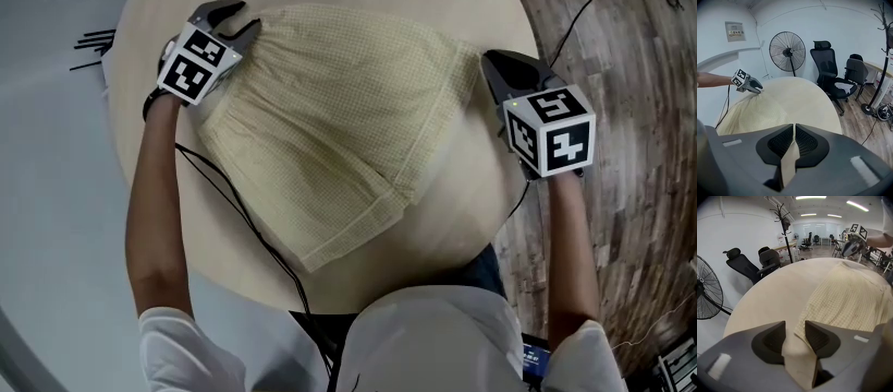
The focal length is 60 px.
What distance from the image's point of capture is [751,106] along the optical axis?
0.279 m

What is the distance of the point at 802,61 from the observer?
111.9 centimetres

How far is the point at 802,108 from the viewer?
20.0 cm

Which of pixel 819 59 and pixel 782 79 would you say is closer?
pixel 782 79

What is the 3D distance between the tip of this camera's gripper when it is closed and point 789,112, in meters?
0.092

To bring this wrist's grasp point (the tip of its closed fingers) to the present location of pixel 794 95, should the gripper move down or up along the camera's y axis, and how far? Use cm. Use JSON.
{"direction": "up", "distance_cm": 6.0}

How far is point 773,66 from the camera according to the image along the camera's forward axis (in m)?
1.398

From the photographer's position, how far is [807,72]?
142.5 cm

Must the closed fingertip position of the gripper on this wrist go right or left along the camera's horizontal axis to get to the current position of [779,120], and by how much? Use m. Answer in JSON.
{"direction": "left", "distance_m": 0.043}

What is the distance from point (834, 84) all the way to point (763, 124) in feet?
3.274

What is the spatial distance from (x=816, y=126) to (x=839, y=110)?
42.25 inches

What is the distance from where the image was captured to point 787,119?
174 millimetres

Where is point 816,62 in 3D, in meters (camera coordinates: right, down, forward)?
(0.345, -0.558, 0.795)

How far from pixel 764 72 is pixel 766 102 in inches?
58.04

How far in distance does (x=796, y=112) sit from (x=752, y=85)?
348 millimetres

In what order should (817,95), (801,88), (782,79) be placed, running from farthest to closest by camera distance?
1. (782,79)
2. (801,88)
3. (817,95)

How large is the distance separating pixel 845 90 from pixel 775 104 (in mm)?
852

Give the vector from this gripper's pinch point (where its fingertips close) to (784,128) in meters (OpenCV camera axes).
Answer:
(-0.009, 0.003, -0.019)

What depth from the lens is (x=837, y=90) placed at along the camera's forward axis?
2.215 feet

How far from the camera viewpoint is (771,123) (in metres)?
0.176

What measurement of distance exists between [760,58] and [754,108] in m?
1.563

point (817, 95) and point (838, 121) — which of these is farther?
point (817, 95)

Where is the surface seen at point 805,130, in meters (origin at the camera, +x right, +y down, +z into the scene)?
(0.015, 0.049, 0.081)

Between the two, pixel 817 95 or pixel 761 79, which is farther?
pixel 761 79

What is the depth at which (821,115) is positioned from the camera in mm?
158

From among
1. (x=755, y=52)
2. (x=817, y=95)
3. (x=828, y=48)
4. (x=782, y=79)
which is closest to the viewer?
(x=817, y=95)

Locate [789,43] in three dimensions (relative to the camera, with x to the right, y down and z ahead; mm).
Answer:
(-102, -1023, 829)
